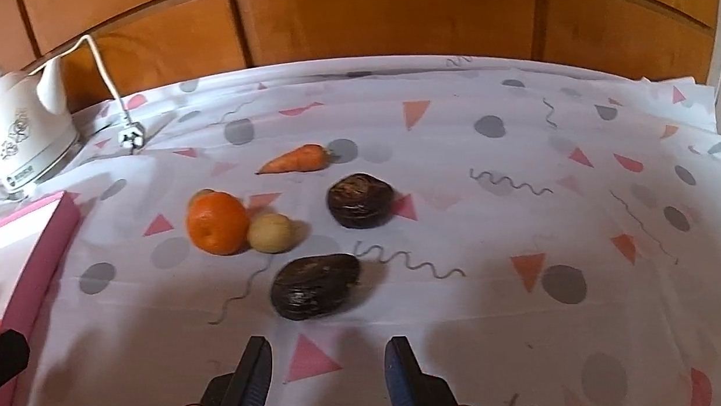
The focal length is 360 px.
> Suppose one were moved onto the camera's line of sight to the other, both keeping their distances. Which of the dark wrinkled fruit at pixel [313, 286] or the carrot would do the blocking?
the dark wrinkled fruit
> Does the patterned cloth at pixel [576, 256] appear somewhere other than right of the photo's centre?
no
> After exchanging the two side halves of this picture, would the left half contain the part of the patterned cloth at pixel [576, 256]?
yes
> If rows were numbered upward starting from the bottom edge, which of the dark wrinkled fruit at pixel [313, 286] or the carrot would be in a lower-numbered row?
the dark wrinkled fruit
> In a re-render with exponential distance fog, which would show weaker contrast, the carrot or the dark wrinkled fruit at pixel [313, 286]?
the carrot
